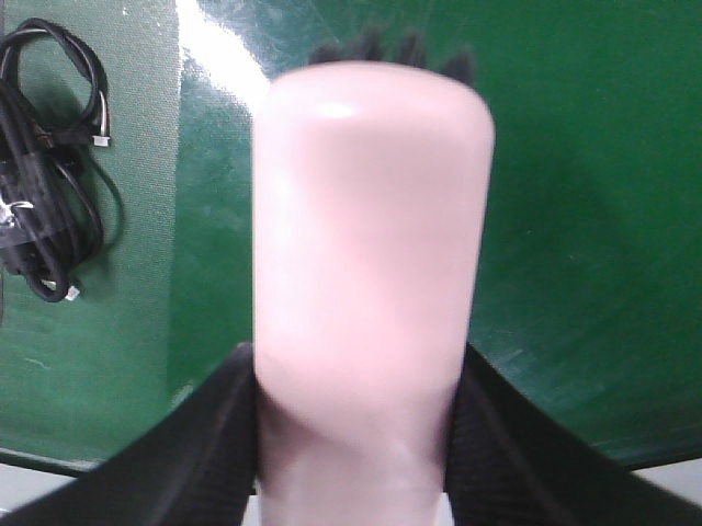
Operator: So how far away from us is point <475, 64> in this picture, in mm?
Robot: 232
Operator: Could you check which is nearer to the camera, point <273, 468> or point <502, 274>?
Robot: point <273, 468>
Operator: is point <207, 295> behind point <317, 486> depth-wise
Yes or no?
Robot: Yes.
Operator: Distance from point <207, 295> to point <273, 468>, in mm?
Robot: 173
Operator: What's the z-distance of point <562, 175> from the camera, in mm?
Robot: 238
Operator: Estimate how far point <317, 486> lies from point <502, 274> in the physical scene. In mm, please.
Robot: 170
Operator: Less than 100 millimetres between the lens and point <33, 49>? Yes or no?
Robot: No.
